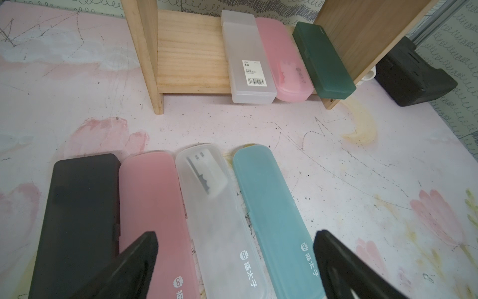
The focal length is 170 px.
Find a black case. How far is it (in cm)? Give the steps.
Location: (78, 247)
Edges: (43, 220), (118, 235)
Size in pixels = √((118 - 43)² + (235 - 220)²) = 76 px
True size ≈ 8.3 cm
Distance = focal length × true size / size in pixels = 170 × 8.3 / 76 = 18.6 cm
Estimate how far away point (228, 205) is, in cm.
25.3
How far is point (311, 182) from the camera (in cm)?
31.1
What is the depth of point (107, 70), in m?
0.329
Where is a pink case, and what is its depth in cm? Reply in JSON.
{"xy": [151, 208], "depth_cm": 22.2}
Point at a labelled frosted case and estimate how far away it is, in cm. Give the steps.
Location: (226, 250)
Edges: (189, 233), (244, 218)
Size in pixels = √((244 - 189)² + (233 - 218)²) = 57 px
True size ≈ 8.0 cm
Distance = focal length × true size / size in pixels = 170 × 8.0 / 57 = 23.9 cm
